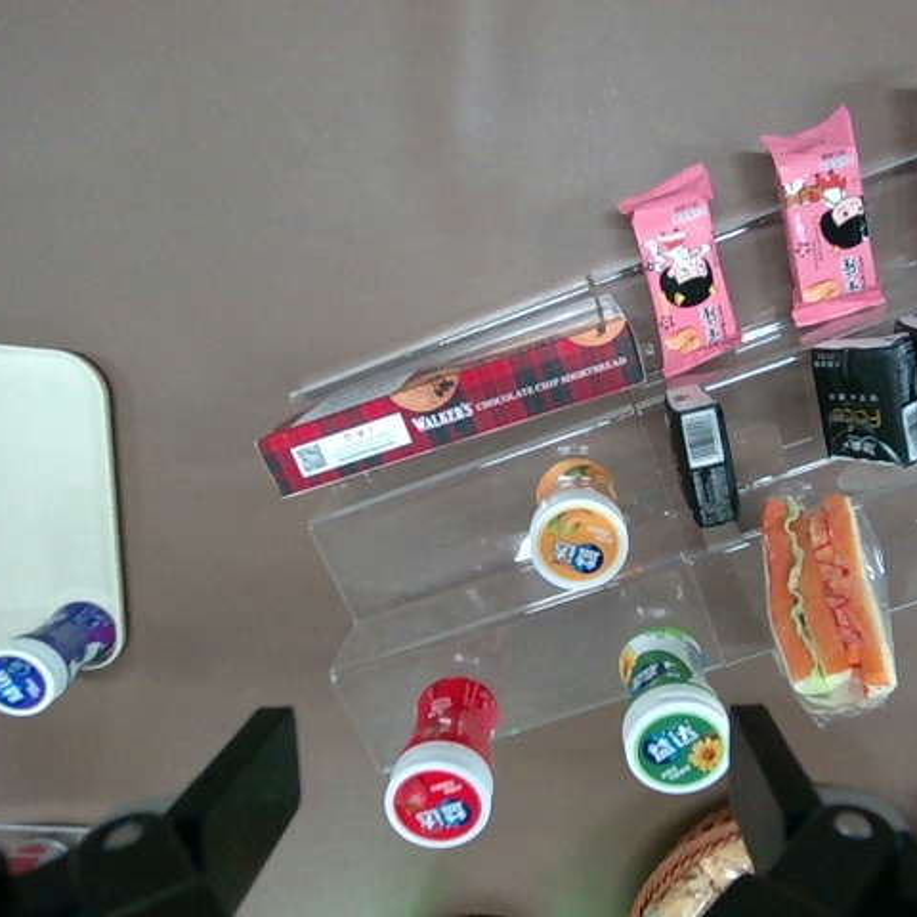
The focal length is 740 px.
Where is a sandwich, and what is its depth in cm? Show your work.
Position in the image: (831, 640)
Opposite edges: (770, 611), (870, 588)
Size in the image = √((870 - 770)² + (611 - 588)²) = 103 px
Real size ≈ 4.8 cm
Depth = focal length × real size / size in the image = 740 × 4.8 / 103 = 34.5 cm
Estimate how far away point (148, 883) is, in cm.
8.3
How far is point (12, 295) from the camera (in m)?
0.54
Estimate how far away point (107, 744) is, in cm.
63.9
